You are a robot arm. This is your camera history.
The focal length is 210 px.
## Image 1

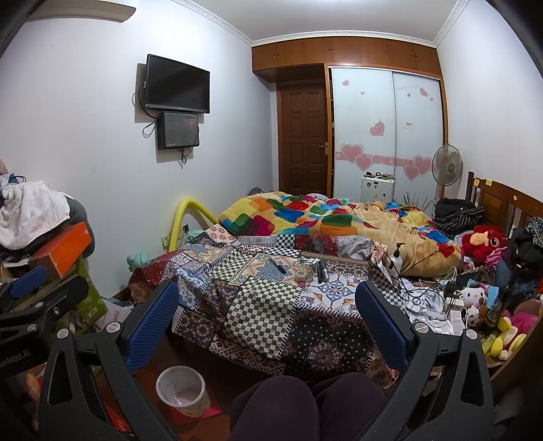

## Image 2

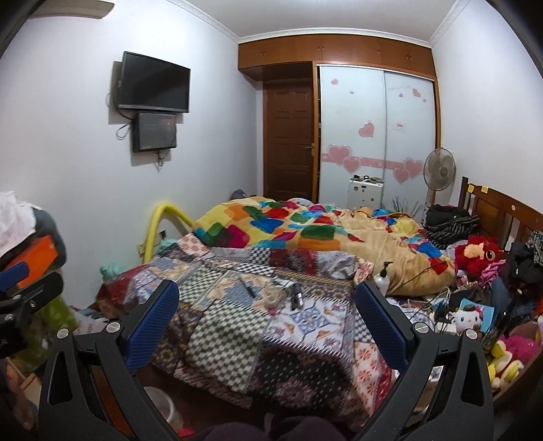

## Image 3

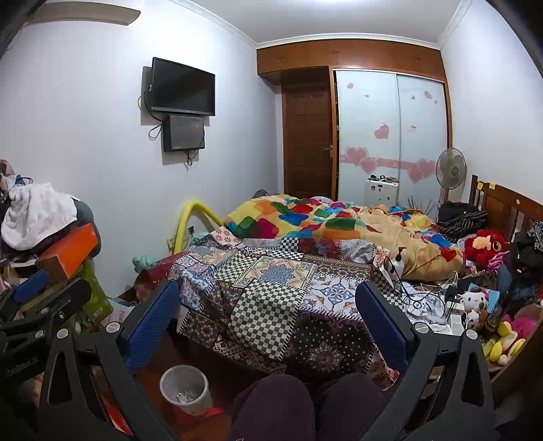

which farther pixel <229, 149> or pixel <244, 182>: pixel <244, 182>
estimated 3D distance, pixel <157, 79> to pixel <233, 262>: 134.4cm
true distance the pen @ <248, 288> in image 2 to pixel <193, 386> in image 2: 38.8cm
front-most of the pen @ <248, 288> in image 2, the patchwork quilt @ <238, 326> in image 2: the patchwork quilt
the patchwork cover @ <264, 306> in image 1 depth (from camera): 60.8cm
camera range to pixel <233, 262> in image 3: 86.4cm
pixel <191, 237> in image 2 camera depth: 109.4cm
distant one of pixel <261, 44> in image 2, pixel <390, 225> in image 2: pixel <261, 44> in image 2
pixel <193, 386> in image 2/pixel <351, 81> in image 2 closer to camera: pixel <193, 386> in image 2
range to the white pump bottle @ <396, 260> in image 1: 71.8cm
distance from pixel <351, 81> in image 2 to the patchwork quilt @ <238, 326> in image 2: 256.8cm
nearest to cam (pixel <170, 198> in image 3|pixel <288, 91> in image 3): pixel <170, 198> in image 3
